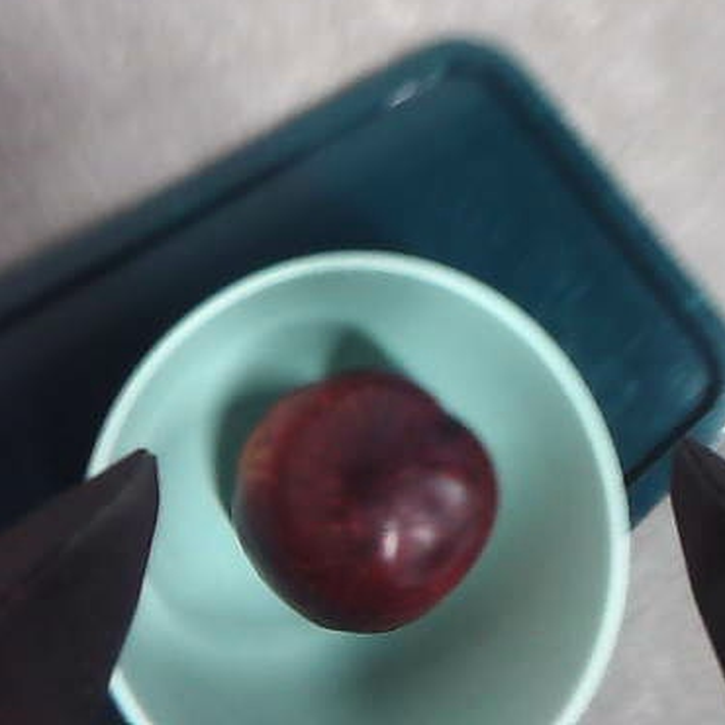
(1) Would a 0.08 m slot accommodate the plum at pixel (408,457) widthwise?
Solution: Yes
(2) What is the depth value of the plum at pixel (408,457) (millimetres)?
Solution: 200 mm
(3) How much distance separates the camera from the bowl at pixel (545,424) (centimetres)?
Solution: 22.7 cm
